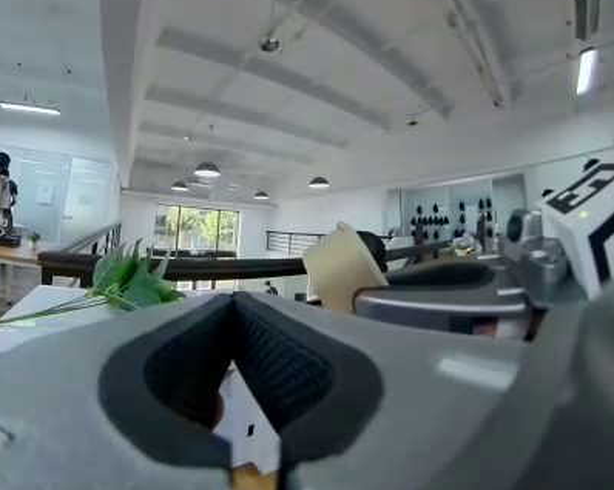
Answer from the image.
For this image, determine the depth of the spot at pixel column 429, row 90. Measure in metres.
3.699 metres
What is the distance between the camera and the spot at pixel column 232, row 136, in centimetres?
470.8 centimetres
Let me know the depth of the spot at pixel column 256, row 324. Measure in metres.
0.096 metres
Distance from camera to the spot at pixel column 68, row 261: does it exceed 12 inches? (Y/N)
Y
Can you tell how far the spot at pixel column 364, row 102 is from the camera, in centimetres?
422.8 centimetres
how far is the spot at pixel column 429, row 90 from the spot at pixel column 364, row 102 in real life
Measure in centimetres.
125.8 centimetres
